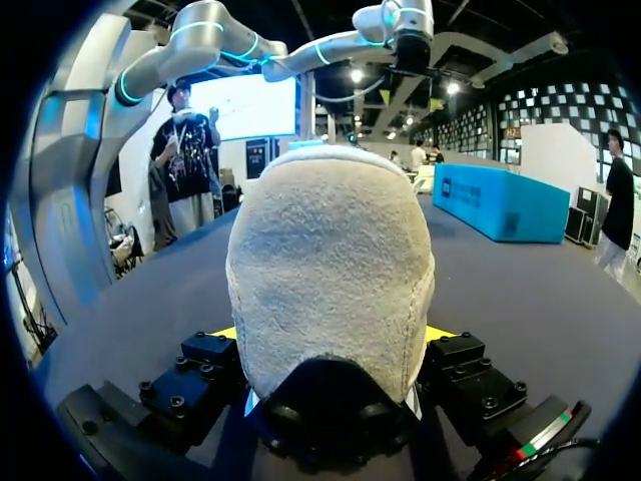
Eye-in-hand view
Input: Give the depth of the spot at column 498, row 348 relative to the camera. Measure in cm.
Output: Depth: 11.4 cm.
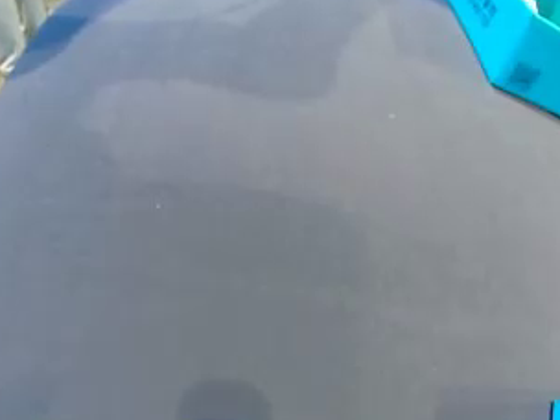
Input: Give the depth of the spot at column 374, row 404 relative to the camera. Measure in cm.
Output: Depth: 26.1 cm.
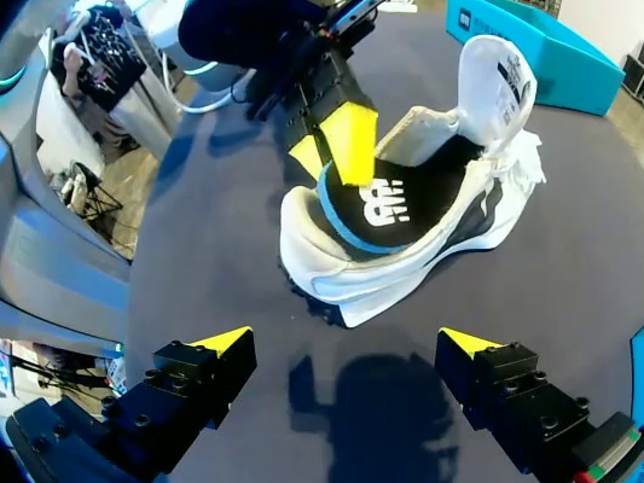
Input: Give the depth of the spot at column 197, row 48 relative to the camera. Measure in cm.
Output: Depth: 11.2 cm.
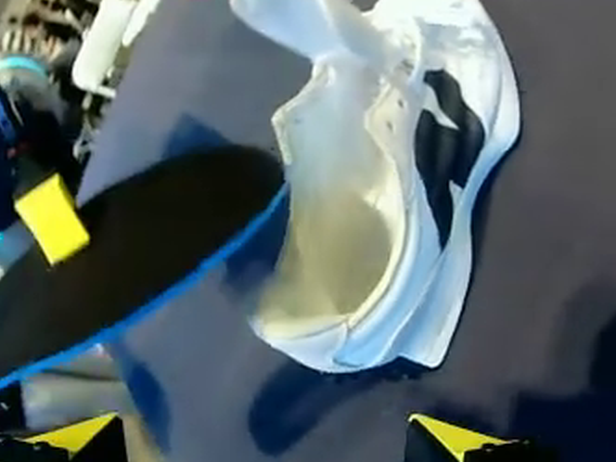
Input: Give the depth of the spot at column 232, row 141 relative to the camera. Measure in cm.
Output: Depth: 42.9 cm.
